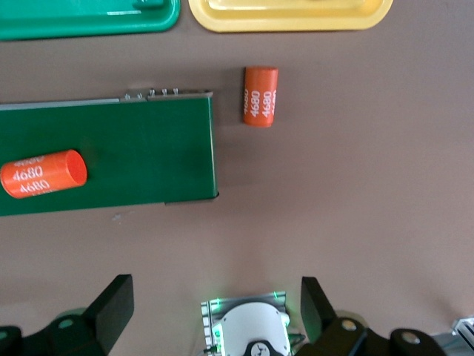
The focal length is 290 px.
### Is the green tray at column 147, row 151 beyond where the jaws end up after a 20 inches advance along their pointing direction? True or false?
False.

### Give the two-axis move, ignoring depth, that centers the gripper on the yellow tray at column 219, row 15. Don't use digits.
Left by zero inches and up by ten inches.

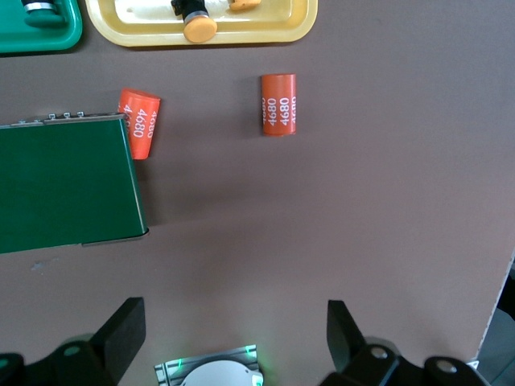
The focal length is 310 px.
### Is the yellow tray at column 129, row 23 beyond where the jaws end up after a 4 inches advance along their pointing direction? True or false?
True.

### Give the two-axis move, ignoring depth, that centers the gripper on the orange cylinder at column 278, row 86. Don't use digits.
Right by one inch and up by seven inches.

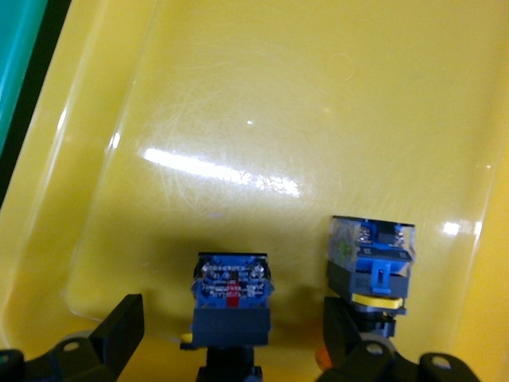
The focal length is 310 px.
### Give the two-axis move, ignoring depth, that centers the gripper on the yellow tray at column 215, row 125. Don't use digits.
Left by zero inches and up by four inches.

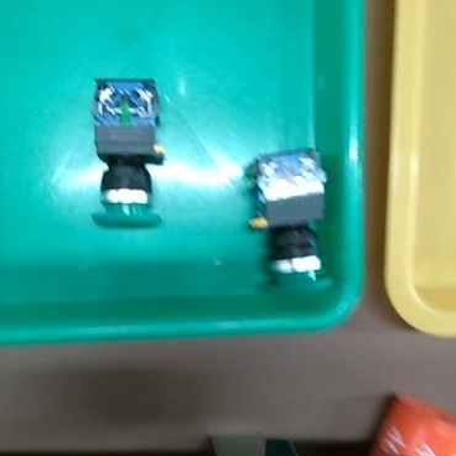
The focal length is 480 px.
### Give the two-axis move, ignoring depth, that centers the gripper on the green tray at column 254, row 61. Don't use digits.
Right by three inches and up by seven inches.

